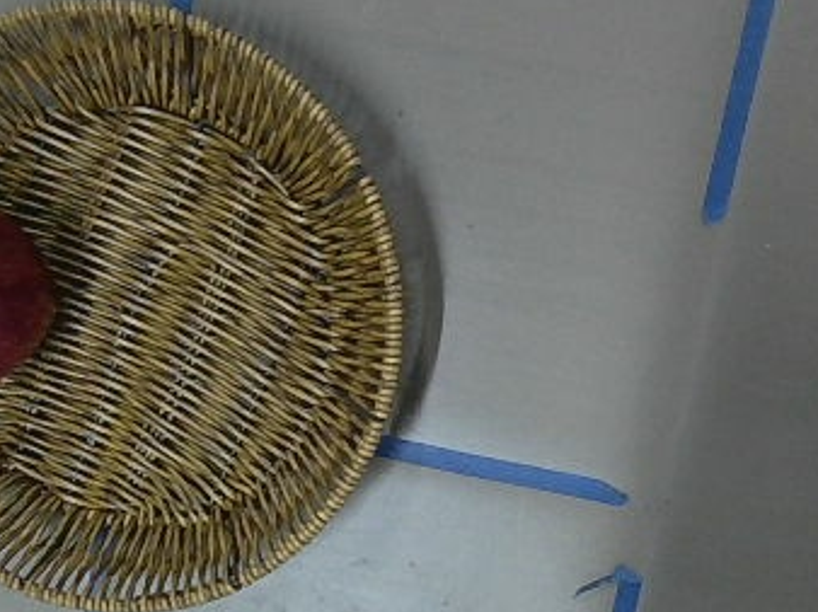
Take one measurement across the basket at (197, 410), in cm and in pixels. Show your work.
Actual size ≈ 24.8 cm
Opposite edges: (113, 1), (113, 610)
Apparent size = 610 - 1 = 609 px
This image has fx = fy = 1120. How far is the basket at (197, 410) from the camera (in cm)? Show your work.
Distance = focal length × actual size / apparent size = 1120 × 24.8 / 609 = 45.6 cm
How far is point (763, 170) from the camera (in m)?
0.459
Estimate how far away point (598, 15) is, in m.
0.460
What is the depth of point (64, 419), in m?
0.506
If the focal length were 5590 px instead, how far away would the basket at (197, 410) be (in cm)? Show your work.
Distance = focal length × actual size / apparent size = 5590 × 24.8 / 609 = 227.6 cm
